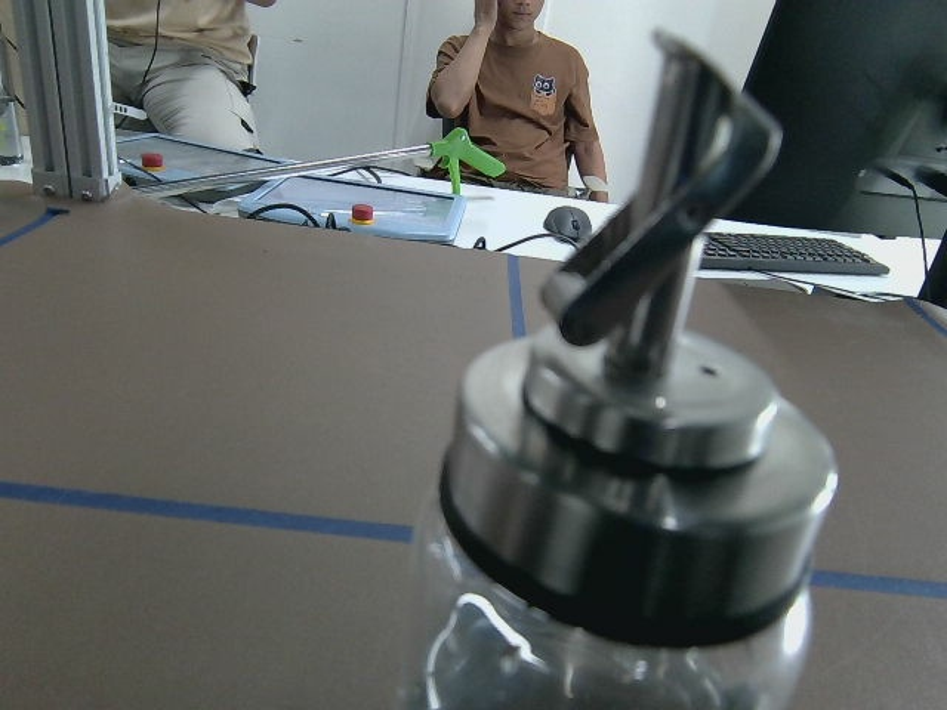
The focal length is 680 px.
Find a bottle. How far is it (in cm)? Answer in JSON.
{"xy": [616, 531], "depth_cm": 7.6}
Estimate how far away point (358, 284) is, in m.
0.546
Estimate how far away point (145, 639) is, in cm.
23.9
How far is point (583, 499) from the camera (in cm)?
7.7
